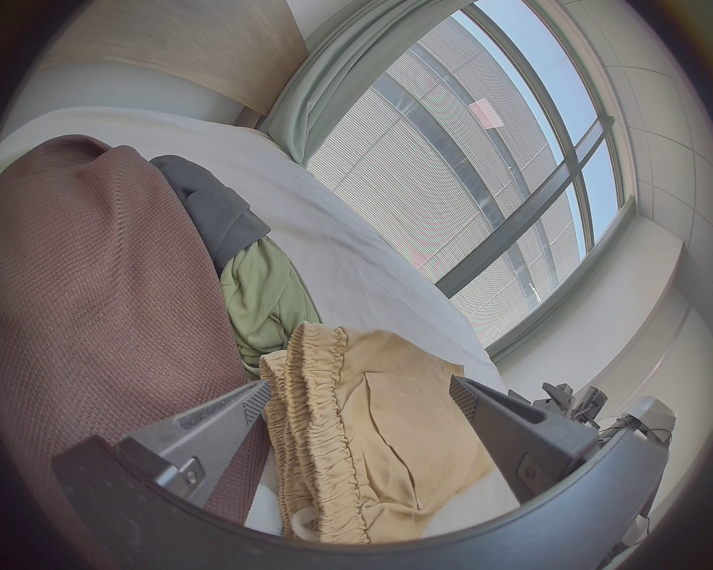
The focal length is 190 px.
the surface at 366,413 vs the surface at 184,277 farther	the surface at 366,413
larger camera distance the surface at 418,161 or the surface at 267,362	the surface at 418,161
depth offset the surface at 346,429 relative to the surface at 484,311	-1437 mm
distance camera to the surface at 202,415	45 mm
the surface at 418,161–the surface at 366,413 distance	1259 mm
